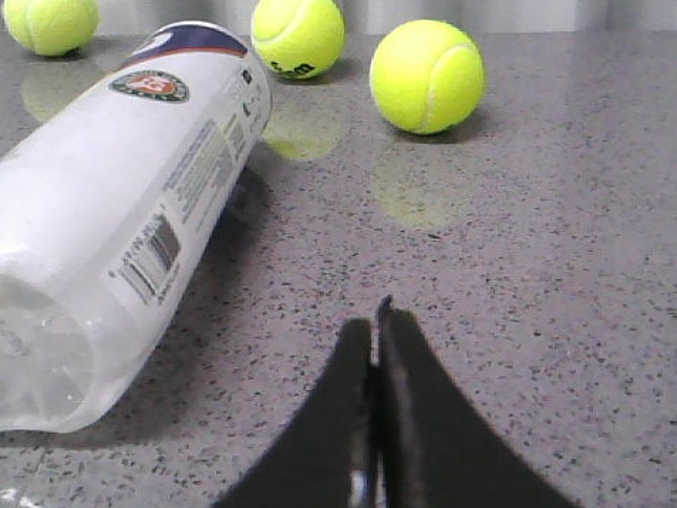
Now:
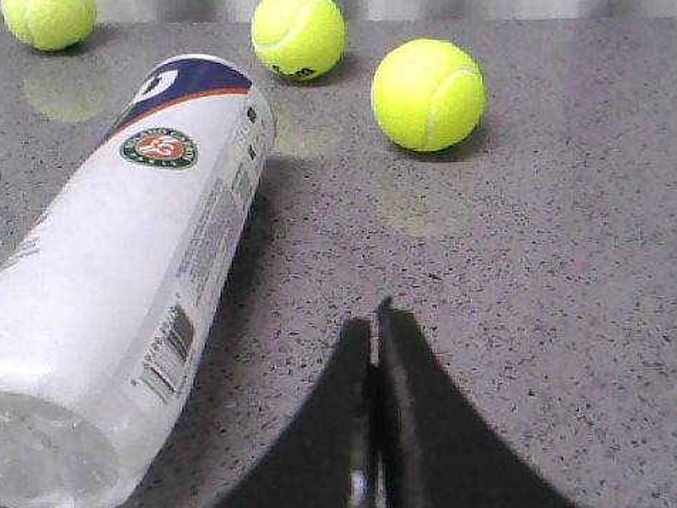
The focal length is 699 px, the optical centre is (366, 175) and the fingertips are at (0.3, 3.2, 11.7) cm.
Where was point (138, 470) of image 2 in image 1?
[114, 374]
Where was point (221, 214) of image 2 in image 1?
[212, 151]
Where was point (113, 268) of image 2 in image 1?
[95, 169]
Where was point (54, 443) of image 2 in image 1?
[24, 344]
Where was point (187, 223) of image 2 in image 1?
[176, 148]
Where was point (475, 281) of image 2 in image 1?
[477, 240]
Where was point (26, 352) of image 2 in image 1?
out of view
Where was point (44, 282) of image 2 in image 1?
[23, 176]
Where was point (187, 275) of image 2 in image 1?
[173, 192]
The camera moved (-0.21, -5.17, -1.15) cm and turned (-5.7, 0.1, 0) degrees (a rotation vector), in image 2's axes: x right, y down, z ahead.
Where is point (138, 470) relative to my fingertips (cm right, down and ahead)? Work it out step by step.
Same point in image 1: (114, 374)
Lens distortion: small
With the camera's turn undone = (114, 374) rotated by (5.7, -0.1, 0) degrees = (118, 301)
Shift in y = 301 − 470 = -169 px
Pixels from centre = 301 − 175 = 126 px
Depth = (focal length × move down − pixels from centre × move ahead) / shift = (699 × (-5.17) − 126 × (-1.15)) / (-169) = (-3613.83 − (-144.9)) / (-169) = -3468.93 / (-169) = 20.5 cm
Right of the camera ≈ -6.6 cm
Down from the camera ≈ 8.5 cm
From the fingertips = (right, down, depth) − fingertips = (-6.6, 8.5, 20.5) − (0.3, 3.2, 11.7) = (-6.9, 5.3, 8.8) cm
Would closing now pinch that exact spot? no
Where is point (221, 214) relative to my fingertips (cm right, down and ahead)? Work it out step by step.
Same point in image 1: (212, 151)
Lens distortion: small
With the camera's turn undone = (212, 151) rotated by (5.7, -0.1, 0) degrees = (209, 81)
Shift in y = 81 − 214 = -133 px
Pixels from centre = 81 − 175 = -94 px
Depth = (focal length × move down − pixels from centre × move ahead) / shift = (699 × (-5.17) − (-94) × (-1.15)) / (-133) = (-3613.83 − 108.1) / (-133) = -3721.93 / (-133) = 28.0 cm
Right of the camera = (x − centre x) × depth / focal length = (221 − 366) × 28.0 / 699 = -5.8 cm
Down from the camera = (y − centre y) × depth / focal length = (214 − 175) × 28.0 / 699 = 1.6 cm
From the fingertips = (right, down, depth) − fingertips = (-5.8, 1.6, 28.0) − (0.3, 3.2, 11.7) = (-6.1, -1.6, 16.3) cm
Would closing now pinch that exact spot? no
